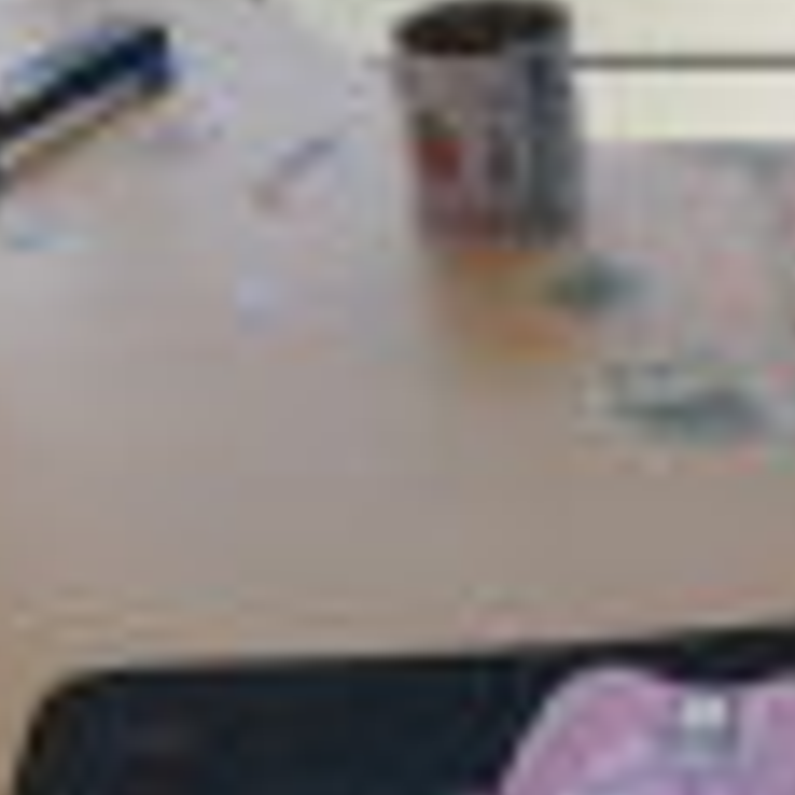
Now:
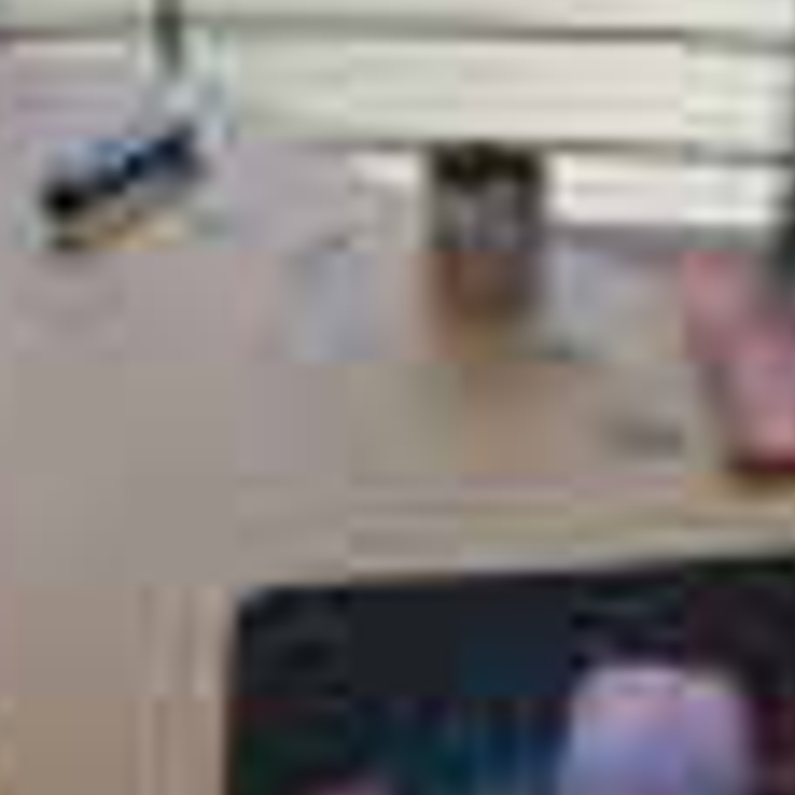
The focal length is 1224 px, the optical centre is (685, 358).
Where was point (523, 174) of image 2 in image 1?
[535, 32]
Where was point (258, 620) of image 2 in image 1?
[57, 731]
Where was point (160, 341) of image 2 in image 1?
[60, 298]
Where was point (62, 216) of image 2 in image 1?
out of view
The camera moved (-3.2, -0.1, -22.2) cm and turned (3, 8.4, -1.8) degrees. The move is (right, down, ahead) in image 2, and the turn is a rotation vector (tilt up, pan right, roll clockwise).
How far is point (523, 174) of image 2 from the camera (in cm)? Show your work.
Match in image 1: (535, 32)
Lens distortion: too large to triangulate
Depth by eye ~ 69.6 cm
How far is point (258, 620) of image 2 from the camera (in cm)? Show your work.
Match in image 1: (57, 731)
Lens distortion: too large to triangulate
Depth by eye ~ 47.8 cm
